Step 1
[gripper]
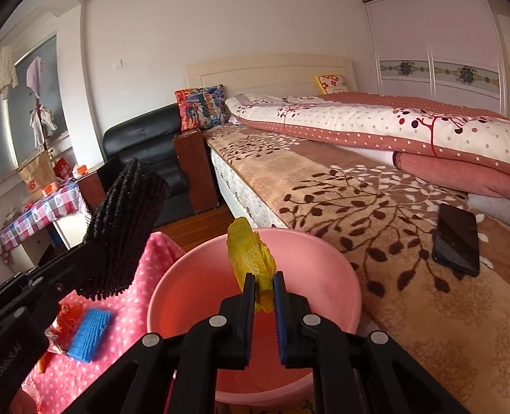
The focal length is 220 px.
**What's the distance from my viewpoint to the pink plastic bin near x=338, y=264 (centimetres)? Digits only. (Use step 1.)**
22.8

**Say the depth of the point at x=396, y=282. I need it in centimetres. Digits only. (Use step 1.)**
19.8

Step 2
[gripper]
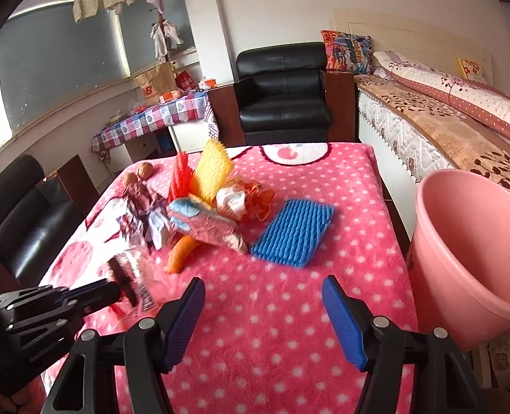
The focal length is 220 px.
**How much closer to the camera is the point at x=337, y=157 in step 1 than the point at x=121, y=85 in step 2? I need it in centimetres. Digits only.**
128.6

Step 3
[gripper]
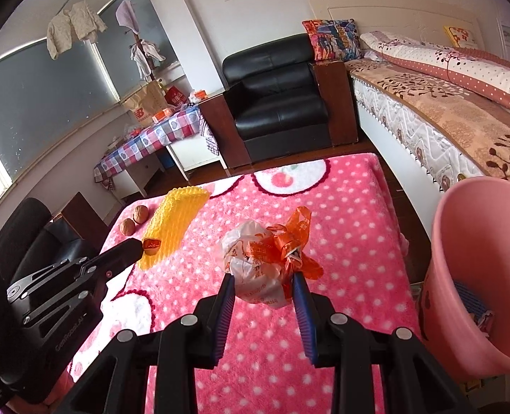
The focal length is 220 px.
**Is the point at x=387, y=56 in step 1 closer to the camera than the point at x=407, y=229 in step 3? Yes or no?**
No

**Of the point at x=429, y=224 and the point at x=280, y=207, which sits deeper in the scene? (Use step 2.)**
point at x=280, y=207

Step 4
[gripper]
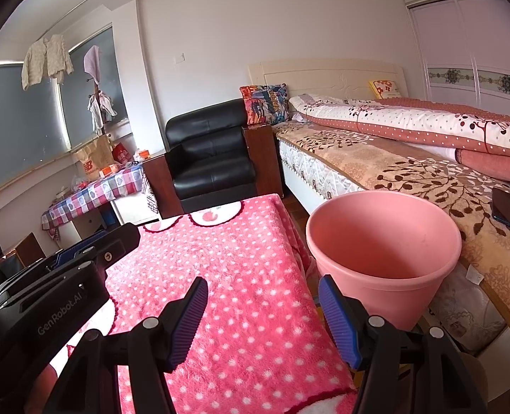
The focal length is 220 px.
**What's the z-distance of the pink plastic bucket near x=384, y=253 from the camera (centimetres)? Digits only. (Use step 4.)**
36.4

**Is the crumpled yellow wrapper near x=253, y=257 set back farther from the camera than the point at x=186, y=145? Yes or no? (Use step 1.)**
No

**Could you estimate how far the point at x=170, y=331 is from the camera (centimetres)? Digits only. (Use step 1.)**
20.6

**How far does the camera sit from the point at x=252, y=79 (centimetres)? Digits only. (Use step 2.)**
152.1

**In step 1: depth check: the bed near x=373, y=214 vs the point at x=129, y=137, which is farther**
point at x=129, y=137

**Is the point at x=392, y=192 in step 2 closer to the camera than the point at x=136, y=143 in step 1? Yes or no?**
Yes

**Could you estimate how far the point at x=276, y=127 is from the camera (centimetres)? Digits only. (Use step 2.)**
131.0

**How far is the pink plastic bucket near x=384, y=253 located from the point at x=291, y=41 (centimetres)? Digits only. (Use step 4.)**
216.8

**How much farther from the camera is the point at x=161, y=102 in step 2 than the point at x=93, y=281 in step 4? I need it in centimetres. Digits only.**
152.7

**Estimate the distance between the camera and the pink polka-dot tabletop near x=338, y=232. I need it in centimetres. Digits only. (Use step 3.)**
22.4

